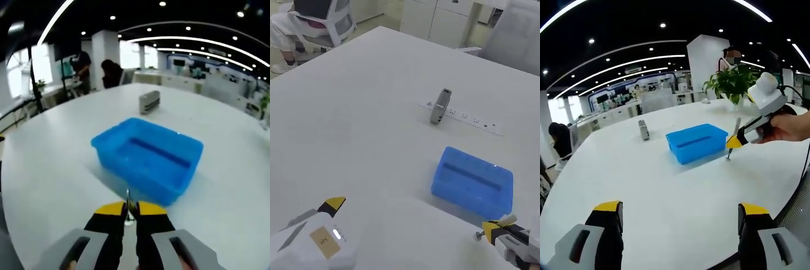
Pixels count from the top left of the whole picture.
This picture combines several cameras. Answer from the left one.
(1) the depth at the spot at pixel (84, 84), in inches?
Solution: Close to 84.9 inches.
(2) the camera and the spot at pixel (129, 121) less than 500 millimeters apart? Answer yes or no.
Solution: Yes.
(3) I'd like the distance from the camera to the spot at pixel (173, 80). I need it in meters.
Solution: I'd say 2.304 meters.
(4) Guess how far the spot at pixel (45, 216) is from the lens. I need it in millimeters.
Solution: I'd say 116 millimeters.
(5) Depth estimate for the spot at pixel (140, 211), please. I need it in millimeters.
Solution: That's 80 millimeters.
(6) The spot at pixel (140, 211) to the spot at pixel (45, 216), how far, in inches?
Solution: The distance is about 6.5 inches.
